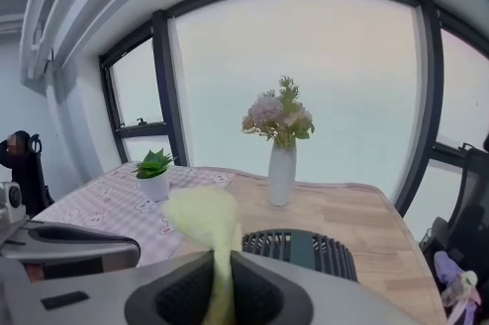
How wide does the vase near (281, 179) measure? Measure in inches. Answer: 3 inches.
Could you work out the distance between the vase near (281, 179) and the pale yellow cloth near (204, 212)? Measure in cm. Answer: 31 centimeters.
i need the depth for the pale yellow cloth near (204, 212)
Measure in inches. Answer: 5 inches.
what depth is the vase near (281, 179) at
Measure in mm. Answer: 374 millimeters.
